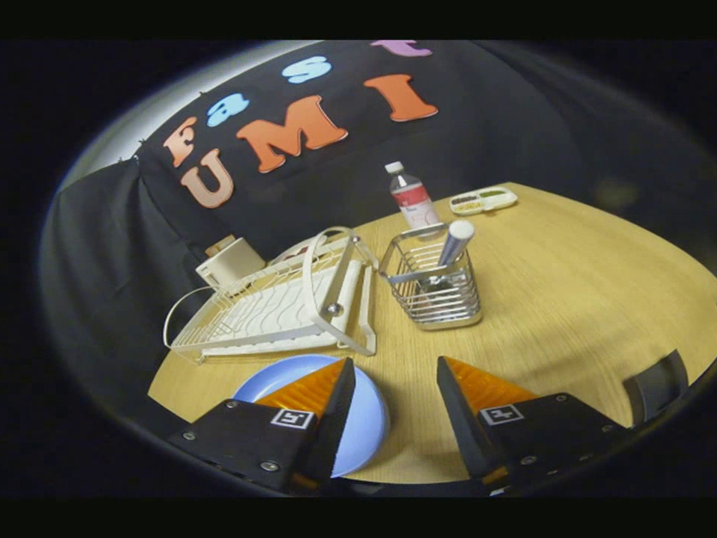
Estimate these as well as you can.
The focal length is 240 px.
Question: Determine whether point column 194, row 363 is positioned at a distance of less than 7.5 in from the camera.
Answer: No

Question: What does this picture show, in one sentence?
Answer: It shows a gripper over a wooden table holding a dish rack, a wire basket, a bottle, a small divided tray and a blue plate, with a dark curtain bearing the letters 'Fast UMI' behind.

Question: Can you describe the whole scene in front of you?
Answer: A wooden table stands in front of a dark cloth backdrop decorated with colourful letters. On it are a cream dish rack, a metal wire basket with something upright in it, a bottle, a small divided tray and a blue plate. The two gripper fingers, with orange inner surfaces, reach in from the bottom of the view.

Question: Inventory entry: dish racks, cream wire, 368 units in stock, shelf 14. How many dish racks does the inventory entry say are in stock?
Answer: The entry lists 368 units in stock.

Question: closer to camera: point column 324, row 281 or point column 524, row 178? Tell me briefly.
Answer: Looks like point column 324, row 281.

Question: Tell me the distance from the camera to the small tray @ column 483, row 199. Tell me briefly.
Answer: Approximately 18.0 in.

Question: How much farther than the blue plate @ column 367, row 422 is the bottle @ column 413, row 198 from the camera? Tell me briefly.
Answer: It's 8.5 in deeper.

